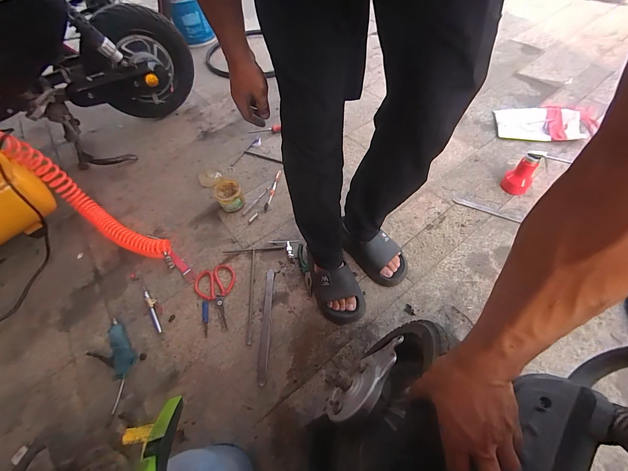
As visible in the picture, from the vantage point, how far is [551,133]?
3.436 feet

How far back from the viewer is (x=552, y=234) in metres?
0.212

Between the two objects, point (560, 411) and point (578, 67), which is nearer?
point (560, 411)

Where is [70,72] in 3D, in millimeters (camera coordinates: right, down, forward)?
(-895, -598, 1076)

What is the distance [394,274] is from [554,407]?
1.470 ft

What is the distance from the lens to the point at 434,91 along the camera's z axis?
43.1cm

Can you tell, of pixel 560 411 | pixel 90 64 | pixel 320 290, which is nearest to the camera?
pixel 560 411

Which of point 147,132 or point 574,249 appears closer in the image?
point 574,249

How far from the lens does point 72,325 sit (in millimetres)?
765

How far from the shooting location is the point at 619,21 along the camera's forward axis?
4.596ft

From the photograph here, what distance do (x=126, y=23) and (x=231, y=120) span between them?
1.468 feet

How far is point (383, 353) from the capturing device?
1.646 feet

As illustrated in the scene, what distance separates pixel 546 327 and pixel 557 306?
0.024 meters

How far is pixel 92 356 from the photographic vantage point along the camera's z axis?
0.718 metres

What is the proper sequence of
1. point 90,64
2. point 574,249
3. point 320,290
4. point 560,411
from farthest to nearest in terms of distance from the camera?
point 90,64 > point 320,290 > point 560,411 > point 574,249

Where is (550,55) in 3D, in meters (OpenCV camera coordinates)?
(1.100, -0.840, 1.365)

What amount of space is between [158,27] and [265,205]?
0.796 meters

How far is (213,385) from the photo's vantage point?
0.669 meters

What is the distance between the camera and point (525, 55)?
1.386 metres

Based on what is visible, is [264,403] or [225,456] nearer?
[225,456]

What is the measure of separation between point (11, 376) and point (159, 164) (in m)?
0.748

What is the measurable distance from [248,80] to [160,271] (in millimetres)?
605

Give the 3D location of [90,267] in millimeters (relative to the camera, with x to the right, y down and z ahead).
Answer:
(-657, 95, 862)
